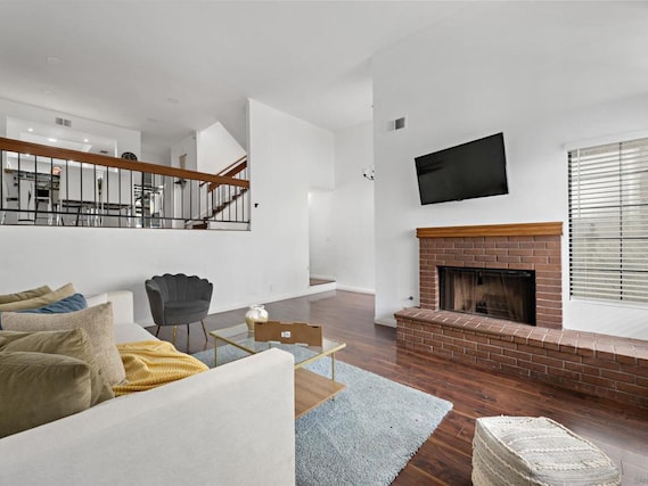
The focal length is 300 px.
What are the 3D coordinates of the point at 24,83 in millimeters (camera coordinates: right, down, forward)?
(-4692, -2499, 4759)

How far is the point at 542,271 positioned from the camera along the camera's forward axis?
2.64m

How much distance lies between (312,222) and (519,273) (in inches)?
208

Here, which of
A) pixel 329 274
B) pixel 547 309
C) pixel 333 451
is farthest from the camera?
pixel 329 274

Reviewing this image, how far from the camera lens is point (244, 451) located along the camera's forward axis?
104 centimetres

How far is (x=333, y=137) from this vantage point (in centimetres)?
676

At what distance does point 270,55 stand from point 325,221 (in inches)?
149

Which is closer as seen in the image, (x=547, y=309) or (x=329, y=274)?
(x=547, y=309)

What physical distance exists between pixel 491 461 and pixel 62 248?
4216mm

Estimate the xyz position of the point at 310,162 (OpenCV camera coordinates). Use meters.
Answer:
(-0.28, -1.68, 6.24)

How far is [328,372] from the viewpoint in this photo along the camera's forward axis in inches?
97.0

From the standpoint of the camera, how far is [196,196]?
741 centimetres

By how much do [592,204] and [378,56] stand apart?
300 centimetres

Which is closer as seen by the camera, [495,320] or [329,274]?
[495,320]

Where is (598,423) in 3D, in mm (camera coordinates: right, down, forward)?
(1648, 1086, 1786)

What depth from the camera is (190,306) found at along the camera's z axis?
3.11 m

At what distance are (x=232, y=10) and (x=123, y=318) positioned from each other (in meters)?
3.31

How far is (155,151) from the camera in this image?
8.53 metres

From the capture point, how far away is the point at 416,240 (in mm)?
3583

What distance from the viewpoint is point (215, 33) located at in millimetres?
3625

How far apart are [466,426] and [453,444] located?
196 millimetres

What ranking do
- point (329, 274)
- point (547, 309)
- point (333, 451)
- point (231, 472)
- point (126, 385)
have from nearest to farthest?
point (231, 472), point (126, 385), point (333, 451), point (547, 309), point (329, 274)

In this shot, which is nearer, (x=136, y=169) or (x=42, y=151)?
(x=42, y=151)
